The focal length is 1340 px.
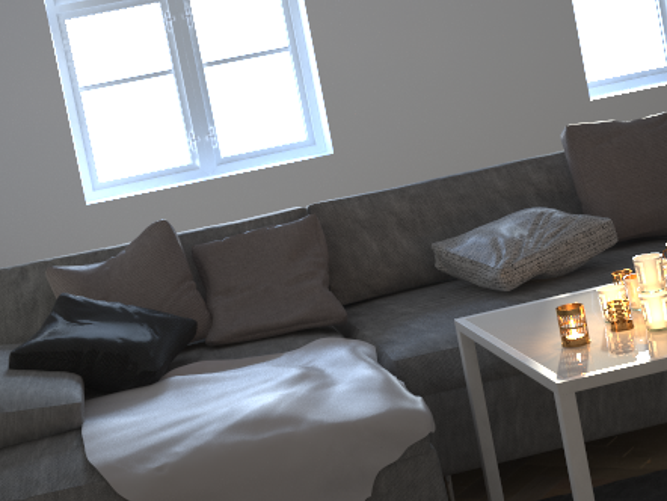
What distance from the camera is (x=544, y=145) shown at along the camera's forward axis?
661 cm

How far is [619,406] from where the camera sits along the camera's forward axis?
3476 mm

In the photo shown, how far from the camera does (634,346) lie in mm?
2727

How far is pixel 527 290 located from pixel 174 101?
3.18 meters

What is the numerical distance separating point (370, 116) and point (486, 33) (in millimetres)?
702

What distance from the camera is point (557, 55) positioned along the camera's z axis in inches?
259

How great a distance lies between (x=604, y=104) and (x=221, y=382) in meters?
3.83

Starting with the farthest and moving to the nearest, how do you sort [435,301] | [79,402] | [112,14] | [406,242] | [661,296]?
[112,14] → [406,242] → [435,301] → [79,402] → [661,296]

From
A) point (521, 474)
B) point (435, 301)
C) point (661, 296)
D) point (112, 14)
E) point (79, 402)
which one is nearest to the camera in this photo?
point (661, 296)

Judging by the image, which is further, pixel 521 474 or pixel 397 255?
pixel 397 255

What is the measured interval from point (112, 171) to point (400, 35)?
5.08 ft

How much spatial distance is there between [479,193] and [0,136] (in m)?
2.80

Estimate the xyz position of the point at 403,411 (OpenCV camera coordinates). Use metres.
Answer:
(0.15, 0.34, 2.90)

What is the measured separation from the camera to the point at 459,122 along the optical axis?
6.52 m

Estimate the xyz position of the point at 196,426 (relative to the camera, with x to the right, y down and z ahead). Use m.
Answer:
(-0.30, 0.38, 2.97)

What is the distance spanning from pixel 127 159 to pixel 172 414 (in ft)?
11.7

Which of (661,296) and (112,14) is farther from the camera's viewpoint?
(112,14)

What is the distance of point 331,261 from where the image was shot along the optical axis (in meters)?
4.13

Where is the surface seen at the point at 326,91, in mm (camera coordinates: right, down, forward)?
(-33, -764, 6380)

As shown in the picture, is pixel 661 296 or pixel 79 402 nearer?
pixel 661 296

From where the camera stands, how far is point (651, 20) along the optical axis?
6.90m

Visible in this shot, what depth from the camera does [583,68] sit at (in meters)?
6.60

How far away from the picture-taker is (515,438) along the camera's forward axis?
3.43m
